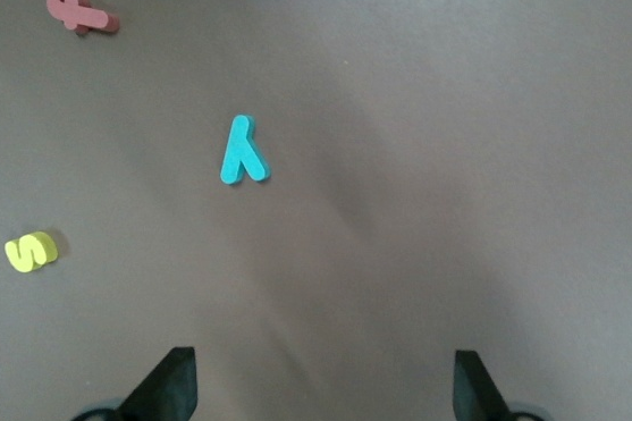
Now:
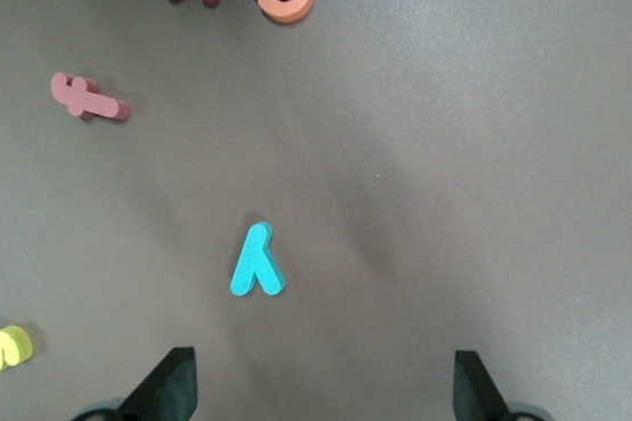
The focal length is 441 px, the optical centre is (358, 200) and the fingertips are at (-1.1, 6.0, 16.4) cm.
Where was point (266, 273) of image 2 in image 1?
[252, 160]
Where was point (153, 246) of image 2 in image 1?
[151, 146]
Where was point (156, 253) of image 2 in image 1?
[153, 152]
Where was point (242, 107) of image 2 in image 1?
[219, 9]
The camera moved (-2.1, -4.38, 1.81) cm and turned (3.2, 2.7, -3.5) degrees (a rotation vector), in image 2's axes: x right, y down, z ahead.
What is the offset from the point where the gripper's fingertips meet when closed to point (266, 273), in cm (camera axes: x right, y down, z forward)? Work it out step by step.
Match in image 1: (252, 160)
Lens distortion: small
Corrected for the turn = (252, 160) rotated by (-3.2, -2.7, 3.5) degrees = (232, 177)
Disparity in y = 177 − 273 = -96 px
Pixels from centre = 177 − 200 = -23 px
Depth = (focal length × move down − pixels from centre × move ahead) ÷ disparity = (441 × (-4.38) − (-23) × 1.81) ÷ (-96) = (-1931.58 − (-41.63)) ÷ (-96) = -1889.95 ÷ (-96) = 19.7 cm
Right of the camera = (x − centre x) × depth ÷ focal length = (266 − 358) × 19.7 ÷ 441 = -4.1 cm
Down from the camera = (y − centre y) × depth ÷ focal length = (273 − 200) × 19.7 ÷ 441 = 3.3 cm
Offset = (right, down, depth) − fingertips = (-4.1, 3.3, 19.7) − (-1.1, 6.0, 16.4) = (-3.0, -2.7, 3.3) cm
Between the fingers? no
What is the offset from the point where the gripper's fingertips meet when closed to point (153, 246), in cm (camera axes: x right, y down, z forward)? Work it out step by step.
Match in image 1: (151, 146)
Lens distortion: small
Corrected for the turn = (151, 146) rotated by (-3.2, -2.7, 3.5) degrees = (129, 157)
Disparity in y = 157 − 246 = -89 px
Pixels from centre = 157 − 200 = -43 px
Depth = (focal length × move down − pixels from centre × move ahead) ÷ disparity = (441 × (-4.38) − (-43) × 1.81) ÷ (-89) = (-1931.58 − (-77.83)) ÷ (-89) = -1853.75 ÷ (-89) = 20.8 cm
Right of the camera = (x − centre x) × depth ÷ focal length = (153 − 358) × 20.8 ÷ 441 = -9.7 cm
Down from the camera = (y − centre y) × depth ÷ focal length = (246 − 200) × 20.8 ÷ 441 = 2.2 cm
Offset = (right, down, depth) − fingertips = (-9.7, 2.2, 20.8) − (-1.1, 6.0, 16.4) = (-8.6, -3.8, 4.4) cm
Between the fingers? no
